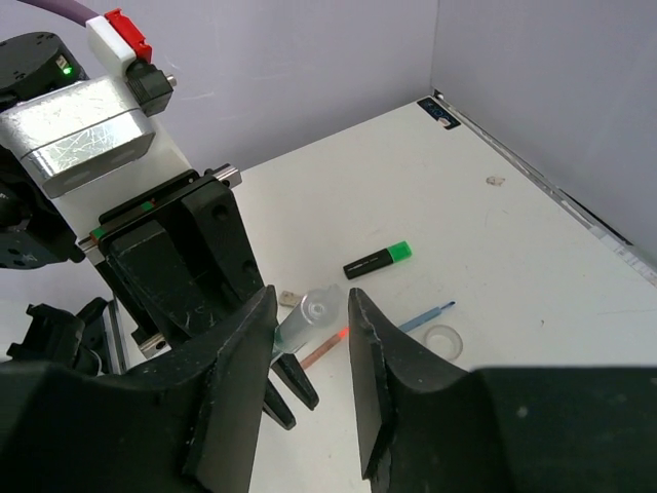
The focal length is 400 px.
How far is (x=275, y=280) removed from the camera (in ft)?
2.033

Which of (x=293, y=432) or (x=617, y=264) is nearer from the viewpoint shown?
(x=293, y=432)

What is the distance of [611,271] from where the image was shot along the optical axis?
57.1 centimetres

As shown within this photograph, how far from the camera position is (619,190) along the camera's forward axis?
0.593 m

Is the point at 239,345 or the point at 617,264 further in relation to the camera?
the point at 617,264

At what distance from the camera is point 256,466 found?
473mm

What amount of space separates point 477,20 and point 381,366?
78.1 cm

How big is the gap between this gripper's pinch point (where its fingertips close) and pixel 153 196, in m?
0.093

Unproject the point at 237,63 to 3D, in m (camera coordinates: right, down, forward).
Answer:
(-0.151, -0.314, 0.663)

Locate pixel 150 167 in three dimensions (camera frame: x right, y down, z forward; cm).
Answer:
(-8.0, -3.8, 18.0)

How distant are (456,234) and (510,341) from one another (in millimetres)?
184

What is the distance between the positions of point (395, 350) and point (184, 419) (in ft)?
0.160

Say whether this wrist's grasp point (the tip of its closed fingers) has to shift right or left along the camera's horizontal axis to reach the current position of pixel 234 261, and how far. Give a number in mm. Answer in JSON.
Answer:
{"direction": "left", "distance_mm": 40}

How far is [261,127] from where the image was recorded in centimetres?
77.1

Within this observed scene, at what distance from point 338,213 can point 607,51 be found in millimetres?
434

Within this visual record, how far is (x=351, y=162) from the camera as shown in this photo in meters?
0.752

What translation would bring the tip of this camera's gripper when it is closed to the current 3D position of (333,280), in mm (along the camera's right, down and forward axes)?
(13, 26, 460)

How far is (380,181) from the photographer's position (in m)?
0.717

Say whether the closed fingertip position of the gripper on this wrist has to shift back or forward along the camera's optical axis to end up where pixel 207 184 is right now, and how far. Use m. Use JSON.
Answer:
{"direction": "forward", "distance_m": 0.039}

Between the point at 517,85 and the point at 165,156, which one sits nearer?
the point at 165,156

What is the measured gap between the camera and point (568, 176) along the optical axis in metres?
0.664

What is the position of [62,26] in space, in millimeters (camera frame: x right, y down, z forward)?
(-353, -299, 525)

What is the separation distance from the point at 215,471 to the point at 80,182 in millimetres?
130

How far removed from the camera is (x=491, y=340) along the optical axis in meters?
0.532

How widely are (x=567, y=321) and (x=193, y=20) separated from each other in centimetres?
68.2

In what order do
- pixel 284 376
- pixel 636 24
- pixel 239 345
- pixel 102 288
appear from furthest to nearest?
pixel 102 288 > pixel 636 24 > pixel 284 376 > pixel 239 345

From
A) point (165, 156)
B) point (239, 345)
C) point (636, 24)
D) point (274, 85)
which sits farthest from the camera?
point (274, 85)
